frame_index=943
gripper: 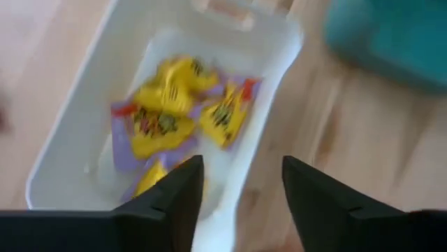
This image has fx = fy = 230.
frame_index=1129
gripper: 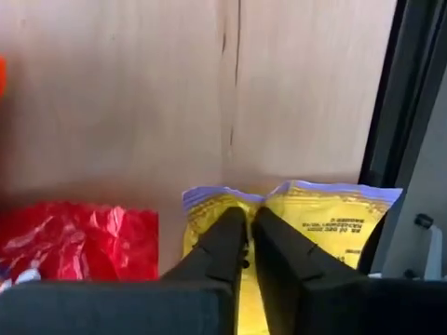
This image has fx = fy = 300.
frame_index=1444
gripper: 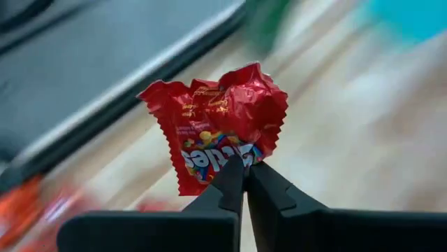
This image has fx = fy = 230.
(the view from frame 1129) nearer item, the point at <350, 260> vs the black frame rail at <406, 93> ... black frame rail at <406, 93>
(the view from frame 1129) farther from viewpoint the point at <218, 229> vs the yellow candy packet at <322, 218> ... yellow candy packet at <322, 218>
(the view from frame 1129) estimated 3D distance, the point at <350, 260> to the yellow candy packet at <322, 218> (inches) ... 0.9
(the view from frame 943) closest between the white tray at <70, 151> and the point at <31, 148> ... white tray at <70, 151>
